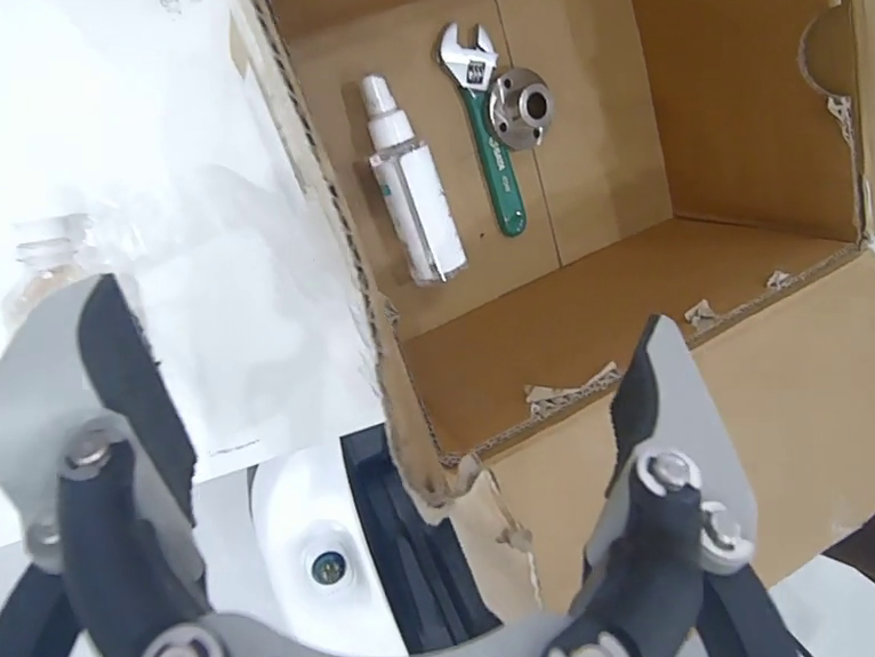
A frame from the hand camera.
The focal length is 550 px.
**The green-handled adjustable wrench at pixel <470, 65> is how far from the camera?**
38.6 centimeters

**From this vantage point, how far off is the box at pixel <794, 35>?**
31.2 centimeters

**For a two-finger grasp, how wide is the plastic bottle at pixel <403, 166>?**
3.9 centimeters

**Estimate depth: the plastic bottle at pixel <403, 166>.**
35.5 centimeters

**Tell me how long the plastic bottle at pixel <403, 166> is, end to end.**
14.3 centimeters

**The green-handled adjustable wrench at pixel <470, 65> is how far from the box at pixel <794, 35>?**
19.9 centimeters

